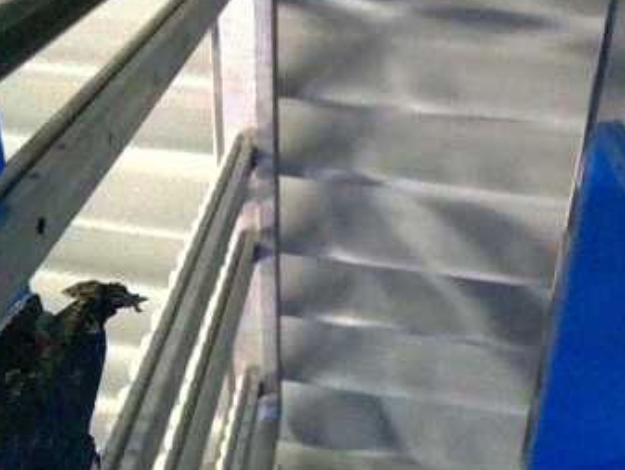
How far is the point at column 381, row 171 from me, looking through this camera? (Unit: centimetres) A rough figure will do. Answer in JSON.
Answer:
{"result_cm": 120}
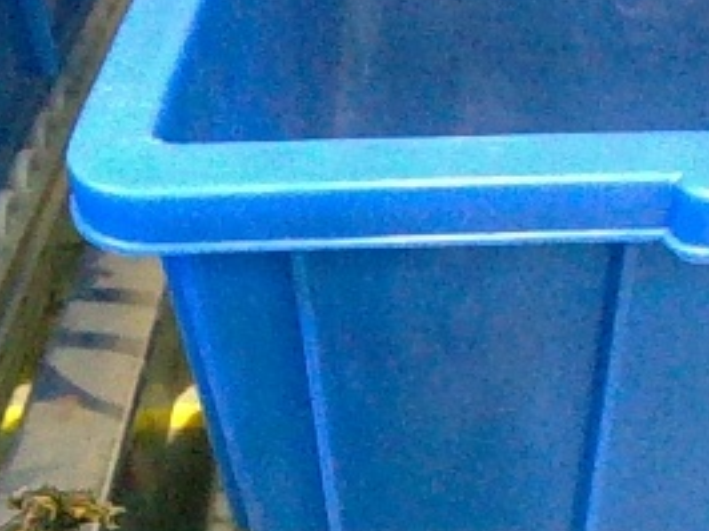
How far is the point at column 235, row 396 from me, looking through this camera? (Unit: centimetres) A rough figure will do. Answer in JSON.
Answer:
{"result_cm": 25}
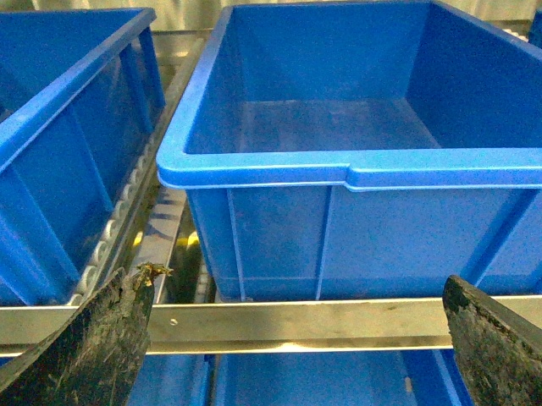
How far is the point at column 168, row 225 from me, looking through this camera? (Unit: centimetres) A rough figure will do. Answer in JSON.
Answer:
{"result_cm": 40}
